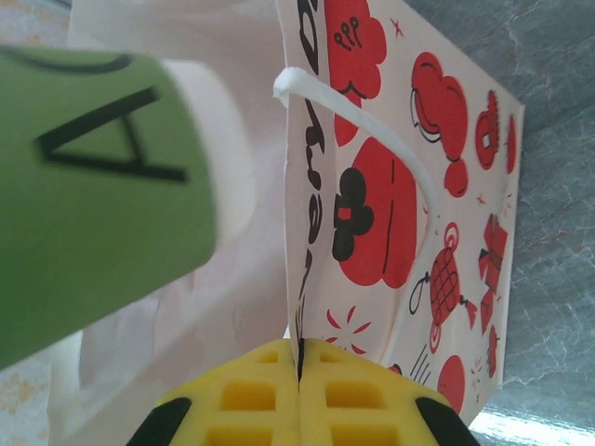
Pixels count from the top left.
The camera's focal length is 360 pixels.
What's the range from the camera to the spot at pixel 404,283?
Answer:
Close to 14.5 centimetres.
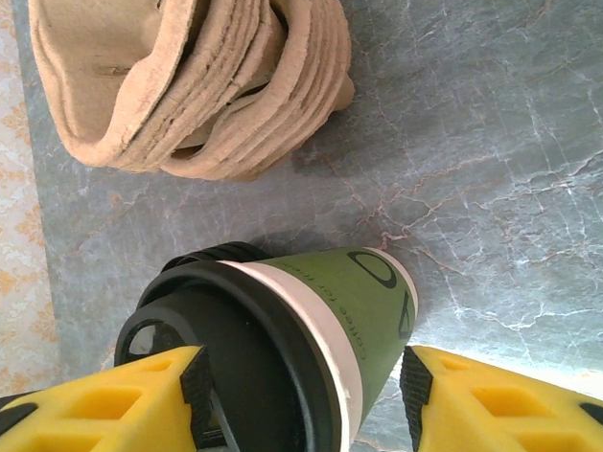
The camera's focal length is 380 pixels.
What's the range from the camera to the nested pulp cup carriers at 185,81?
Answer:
Close to 11.1 centimetres.
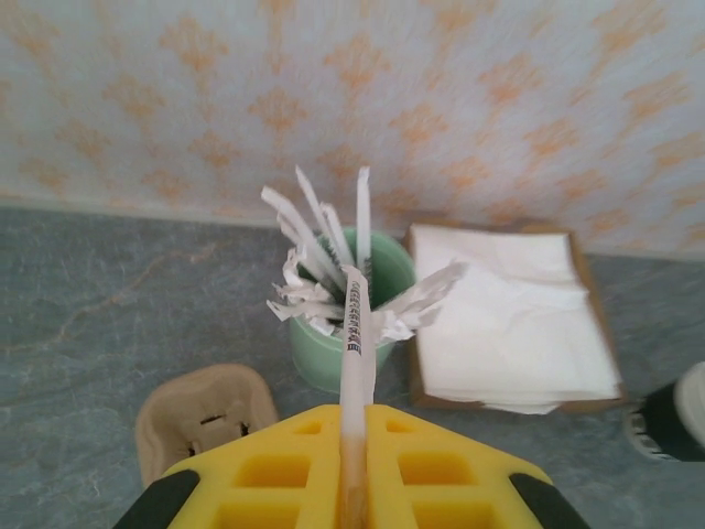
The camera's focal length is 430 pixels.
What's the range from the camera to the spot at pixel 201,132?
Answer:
Close to 45.8 centimetres.
